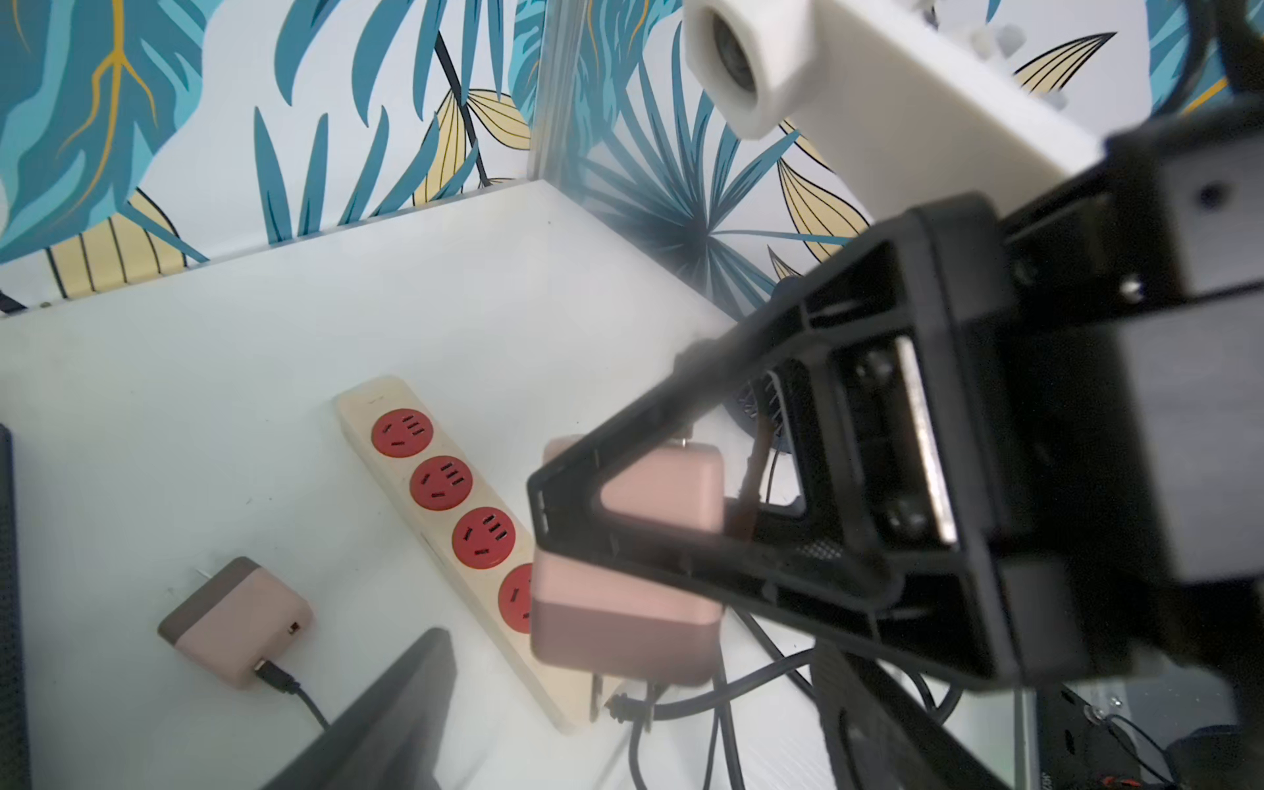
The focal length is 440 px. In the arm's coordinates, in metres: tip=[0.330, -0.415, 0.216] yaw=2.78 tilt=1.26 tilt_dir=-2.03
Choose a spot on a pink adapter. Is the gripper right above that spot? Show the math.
Pink adapter: pixel (616, 623)
Spot straight below the gripper: (631, 643)
Error right in the image ≈ -0.006 m
Error up in the image ≈ 0.001 m
Image right, in the arm's axes = (cos(yaw), sin(yaw)) = (cos(2.78), sin(2.78)) = (-0.935, 0.354)
Image up, in the arm's axes = (-sin(yaw), cos(yaw)) = (-0.354, -0.935)
Move = error right × image right + error up × image up = -0.006 × (-0.935, 0.354) + 0.001 × (-0.354, -0.935) = (0.005, -0.003) m
New position = tip + move = (0.330, -0.415) + (0.005, -0.003) = (0.335, -0.418) m
Length of the move = √(0.005² + (-0.003)²) = 0.006 m
Lined up (within 0.02 m)? 0.006 < 0.02, so yes
